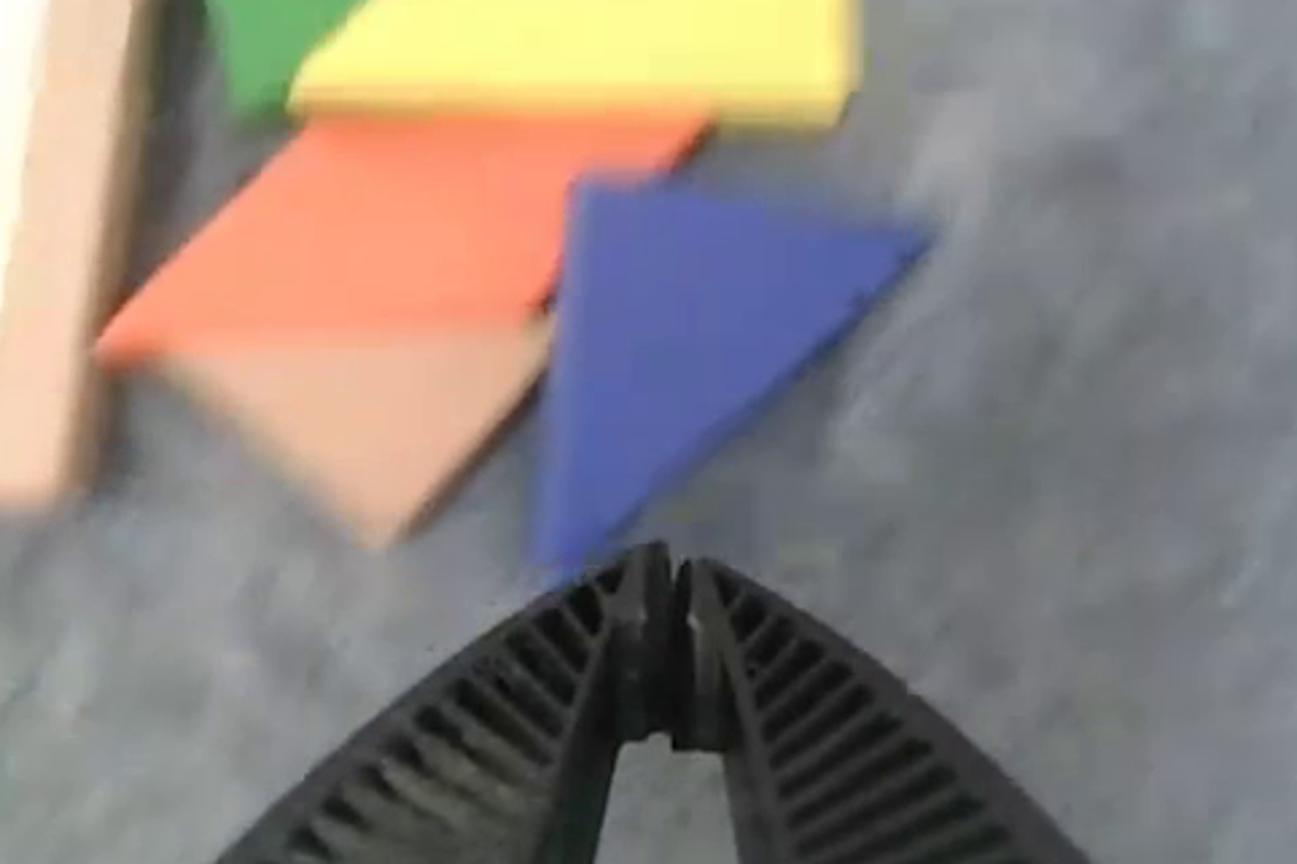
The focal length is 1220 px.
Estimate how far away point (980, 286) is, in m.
0.159
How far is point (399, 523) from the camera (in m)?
0.139
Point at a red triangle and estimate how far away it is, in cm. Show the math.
Location: (386, 224)
Edges: (386, 119), (409, 328)
Apparent size = sqrt((409 - 386)^2 + (328 - 119)^2) = 210 px
Physical size: about 2.6 cm
Depth = focal length * physical size / apparent size = 1220 * 2.6 / 210 = 15.1 cm
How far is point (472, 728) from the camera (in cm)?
9.7
